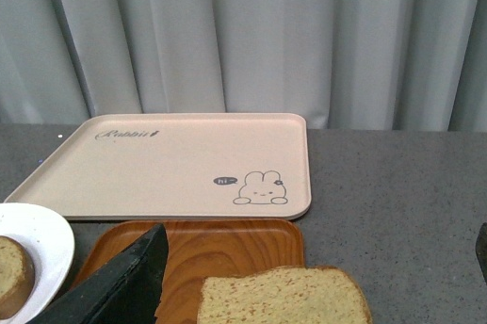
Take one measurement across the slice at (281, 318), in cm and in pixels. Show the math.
True span ≈ 14.1 cm
Opposite edges: (198, 318), (370, 318)
Span in the image = 370 − 198 = 172 px
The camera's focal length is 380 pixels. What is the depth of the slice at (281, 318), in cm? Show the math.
Distance = focal length × true span ÷ span in the image = 380 × 14.1 ÷ 172 = 31.2 cm
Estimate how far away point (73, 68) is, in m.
0.620
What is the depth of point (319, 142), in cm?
60.1
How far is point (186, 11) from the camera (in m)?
0.551
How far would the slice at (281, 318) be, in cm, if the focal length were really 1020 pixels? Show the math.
Distance = focal length × true span ÷ span in the image = 1020 × 14.1 ÷ 172 = 83.6 cm
